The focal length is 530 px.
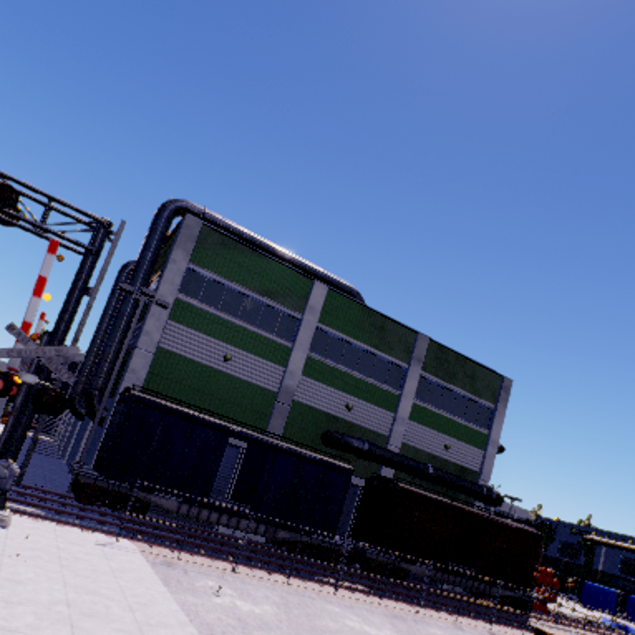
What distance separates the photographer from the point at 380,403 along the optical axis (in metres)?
32.5

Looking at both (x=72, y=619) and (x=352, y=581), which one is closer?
(x=72, y=619)

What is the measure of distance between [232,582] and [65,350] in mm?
8765

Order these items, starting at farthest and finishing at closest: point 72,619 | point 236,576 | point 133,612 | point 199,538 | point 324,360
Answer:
point 324,360 > point 199,538 > point 236,576 > point 133,612 > point 72,619

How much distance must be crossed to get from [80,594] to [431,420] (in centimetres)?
2728

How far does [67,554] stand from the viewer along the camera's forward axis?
494 inches

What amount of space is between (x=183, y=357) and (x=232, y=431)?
6483mm

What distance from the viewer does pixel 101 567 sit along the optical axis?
484 inches

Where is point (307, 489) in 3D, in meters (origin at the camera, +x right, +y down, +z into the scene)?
(-0.46, 8.09, 23.76)

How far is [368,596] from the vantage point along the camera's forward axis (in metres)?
20.2

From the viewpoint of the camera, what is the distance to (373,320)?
33.2 meters

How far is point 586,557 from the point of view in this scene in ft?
252

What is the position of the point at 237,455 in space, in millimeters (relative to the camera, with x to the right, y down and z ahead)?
(-4305, 7568, 27865)

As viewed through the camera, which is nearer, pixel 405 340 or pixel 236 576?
pixel 236 576

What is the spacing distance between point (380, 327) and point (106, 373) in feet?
53.5

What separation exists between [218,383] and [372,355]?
33.2 feet

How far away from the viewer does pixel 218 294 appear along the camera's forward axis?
28.8 metres

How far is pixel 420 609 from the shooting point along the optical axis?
21080mm

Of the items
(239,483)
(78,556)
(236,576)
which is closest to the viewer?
(78,556)

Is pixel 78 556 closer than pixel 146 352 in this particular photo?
Yes

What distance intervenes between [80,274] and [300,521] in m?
14.5

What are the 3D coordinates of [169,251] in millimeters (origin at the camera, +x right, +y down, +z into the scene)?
(-7764, -3279, 28344)

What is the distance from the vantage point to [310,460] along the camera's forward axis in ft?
78.7
